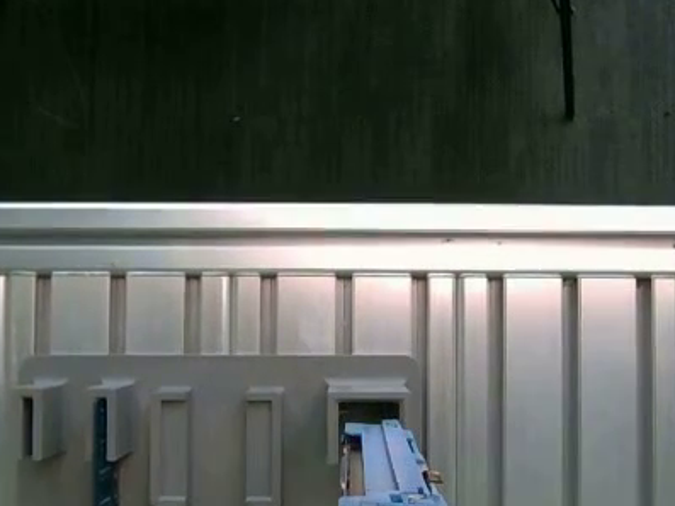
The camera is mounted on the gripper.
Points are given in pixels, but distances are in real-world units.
Input: How far is pixel <397, 179> away from pixel <60, 340>?
Output: about 0.89m
Input: Estimate depth: pixel <551, 185>.
Output: about 1.19m
Input: How far away does pixel <385, 187> sit from the point where this was shot?
Output: about 1.18m
Input: Assess if pixel <397, 179> is at a larger distance from the camera than pixel <260, 264>.
Output: yes
Input: Please report the distance between the lens and pixel <247, 167>.
Output: about 1.19m
Input: If I'm looking through this camera, how far away is pixel <60, 340>?
Output: about 0.35m
Input: i need the depth for pixel <470, 39>
Output: about 1.22m
